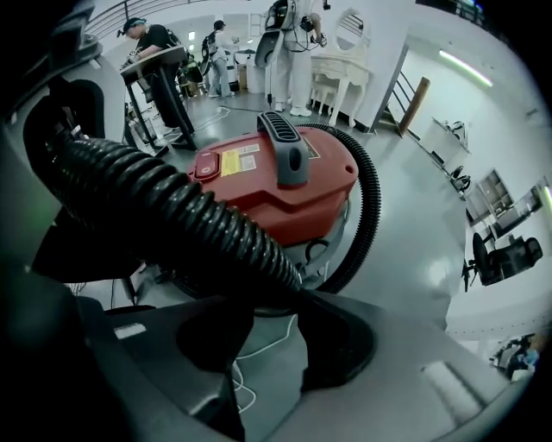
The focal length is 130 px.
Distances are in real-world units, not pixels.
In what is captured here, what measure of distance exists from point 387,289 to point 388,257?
0.165 m

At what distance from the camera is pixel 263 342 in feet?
1.216

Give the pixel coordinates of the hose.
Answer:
(172,216)

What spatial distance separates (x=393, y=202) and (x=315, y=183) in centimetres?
100.1

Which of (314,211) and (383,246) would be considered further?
(383,246)

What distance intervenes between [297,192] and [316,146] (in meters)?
0.090

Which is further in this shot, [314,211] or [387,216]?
[387,216]

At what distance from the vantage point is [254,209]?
0.138m

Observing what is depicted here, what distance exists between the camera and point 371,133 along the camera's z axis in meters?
1.357

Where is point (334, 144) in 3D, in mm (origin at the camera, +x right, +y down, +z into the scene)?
(85, -116, 164)

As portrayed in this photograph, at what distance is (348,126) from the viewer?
4.441 ft

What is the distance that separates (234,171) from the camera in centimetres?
15.2

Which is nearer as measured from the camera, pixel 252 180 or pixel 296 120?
pixel 252 180

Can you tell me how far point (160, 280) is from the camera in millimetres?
445

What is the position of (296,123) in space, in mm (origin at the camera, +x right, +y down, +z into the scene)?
(224, -1135, 1241)

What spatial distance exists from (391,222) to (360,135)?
1.261 m

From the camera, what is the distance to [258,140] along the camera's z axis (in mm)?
175

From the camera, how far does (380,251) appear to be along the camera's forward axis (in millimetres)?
553
